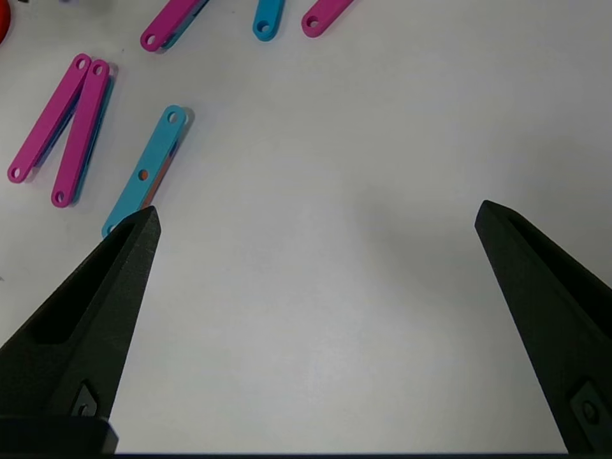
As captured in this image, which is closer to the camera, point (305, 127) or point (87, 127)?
point (305, 127)

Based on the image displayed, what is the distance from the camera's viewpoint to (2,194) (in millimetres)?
367

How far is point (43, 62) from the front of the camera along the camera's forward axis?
37.5 centimetres

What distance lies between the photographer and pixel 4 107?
0.38m

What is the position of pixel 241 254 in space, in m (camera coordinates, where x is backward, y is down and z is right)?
(-0.300, 0.018, -0.047)

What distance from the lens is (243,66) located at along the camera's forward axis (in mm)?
321

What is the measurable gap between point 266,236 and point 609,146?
0.719 feet

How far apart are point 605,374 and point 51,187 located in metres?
0.40

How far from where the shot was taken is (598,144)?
25.4cm

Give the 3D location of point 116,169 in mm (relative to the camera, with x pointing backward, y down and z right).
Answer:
(-338, -50, -158)

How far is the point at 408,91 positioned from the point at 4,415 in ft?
0.93

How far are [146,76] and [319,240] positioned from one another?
204 millimetres

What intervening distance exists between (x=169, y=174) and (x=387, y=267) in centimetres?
18.2

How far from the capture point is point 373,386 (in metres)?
0.27

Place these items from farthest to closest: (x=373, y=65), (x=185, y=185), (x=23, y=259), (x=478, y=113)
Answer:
(x=23, y=259) → (x=185, y=185) → (x=373, y=65) → (x=478, y=113)

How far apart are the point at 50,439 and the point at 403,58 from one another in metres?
0.29

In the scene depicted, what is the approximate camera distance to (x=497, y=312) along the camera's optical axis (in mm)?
254

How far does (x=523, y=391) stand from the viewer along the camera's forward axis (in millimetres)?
244

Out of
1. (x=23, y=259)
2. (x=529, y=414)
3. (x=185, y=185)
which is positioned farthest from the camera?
(x=23, y=259)

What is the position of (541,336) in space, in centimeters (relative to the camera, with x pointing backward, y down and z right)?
(-9.7, 2.5, 5.4)

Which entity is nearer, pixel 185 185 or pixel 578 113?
pixel 578 113

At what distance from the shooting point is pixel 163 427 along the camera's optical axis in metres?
0.30

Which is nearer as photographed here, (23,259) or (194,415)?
(194,415)
